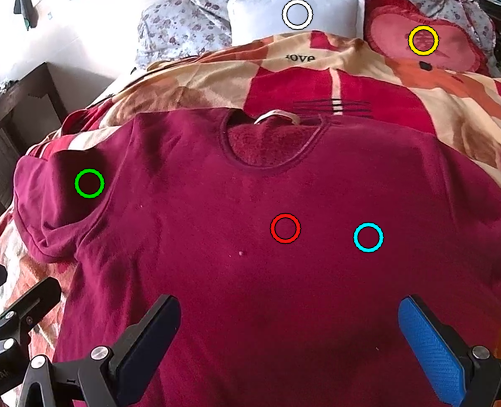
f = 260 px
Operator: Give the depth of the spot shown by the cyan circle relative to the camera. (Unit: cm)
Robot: 16.0 cm.
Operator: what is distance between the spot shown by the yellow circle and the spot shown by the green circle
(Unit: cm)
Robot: I'd say 82.8 cm.
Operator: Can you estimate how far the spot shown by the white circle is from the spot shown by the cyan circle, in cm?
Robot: Close to 67.3 cm.
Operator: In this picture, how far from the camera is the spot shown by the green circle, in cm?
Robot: Approximately 25.3 cm.
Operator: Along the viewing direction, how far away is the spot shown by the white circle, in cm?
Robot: The camera is 56.0 cm from the spot shown by the white circle.
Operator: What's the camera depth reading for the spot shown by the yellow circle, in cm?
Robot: That's 50.1 cm.
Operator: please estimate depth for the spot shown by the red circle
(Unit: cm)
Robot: Around 18.2 cm.
